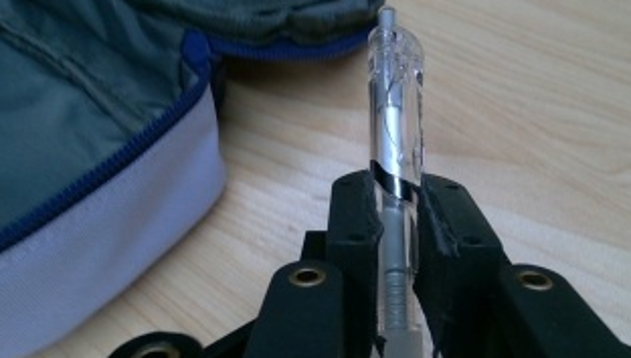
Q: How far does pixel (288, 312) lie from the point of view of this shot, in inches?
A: Along the camera's viewing axis, pixel (288, 312) is 2.5 inches out.
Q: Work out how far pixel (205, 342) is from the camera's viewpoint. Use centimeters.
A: The camera sees pixel (205, 342) at a depth of 13.8 centimeters.
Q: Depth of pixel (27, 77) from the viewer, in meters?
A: In this image, the depth of pixel (27, 77) is roughly 0.189 meters.
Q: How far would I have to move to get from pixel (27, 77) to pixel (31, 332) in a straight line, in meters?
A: The distance from pixel (27, 77) to pixel (31, 332) is 0.114 meters.
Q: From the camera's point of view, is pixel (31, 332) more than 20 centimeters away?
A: no
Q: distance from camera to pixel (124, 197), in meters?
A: Looking through the camera, pixel (124, 197) is about 0.124 meters away.
